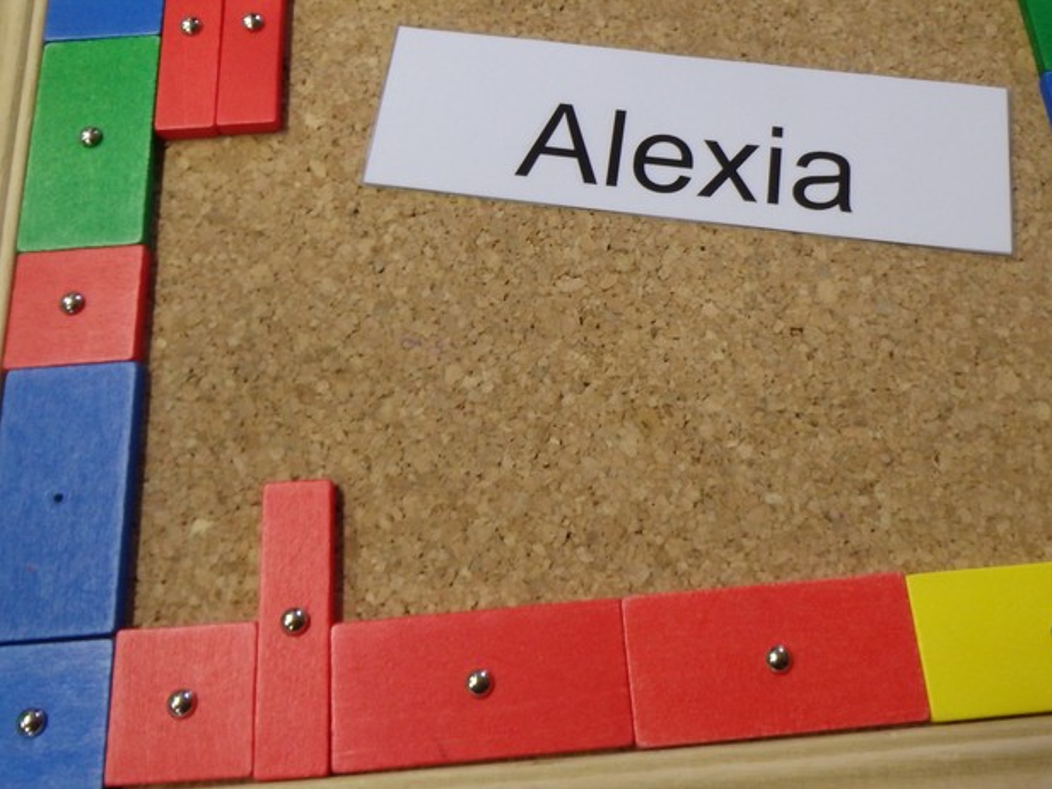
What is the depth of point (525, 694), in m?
0.19
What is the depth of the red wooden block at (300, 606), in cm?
19.4
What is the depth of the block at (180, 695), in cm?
18.9
